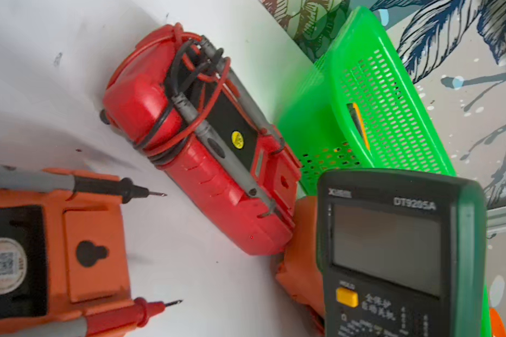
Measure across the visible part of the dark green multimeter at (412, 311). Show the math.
Real size ~ 8.2 cm
Opposite edges: (326, 313), (481, 311)
Size in pixels = sqrt((481 - 326)**2 + (313 - 311)**2) = 155 px
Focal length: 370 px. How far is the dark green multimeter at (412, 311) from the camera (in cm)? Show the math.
Distance = focal length * real size / size in pixels = 370 * 8.2 / 155 = 19.6 cm
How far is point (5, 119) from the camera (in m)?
0.20
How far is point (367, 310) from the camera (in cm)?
19.8
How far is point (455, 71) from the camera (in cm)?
60.9
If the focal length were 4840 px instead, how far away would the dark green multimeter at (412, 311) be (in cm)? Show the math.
Distance = focal length * real size / size in pixels = 4840 * 8.2 / 155 = 256.1 cm
